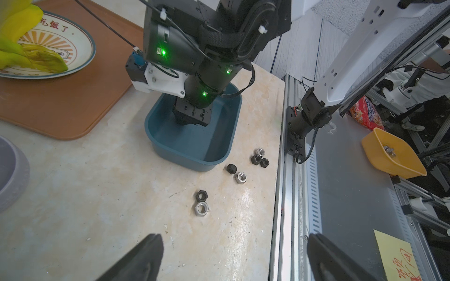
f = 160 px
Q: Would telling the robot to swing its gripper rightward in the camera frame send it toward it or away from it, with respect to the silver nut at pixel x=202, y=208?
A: Away from it
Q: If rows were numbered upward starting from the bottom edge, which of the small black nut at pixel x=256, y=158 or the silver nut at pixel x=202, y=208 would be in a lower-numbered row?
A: The silver nut
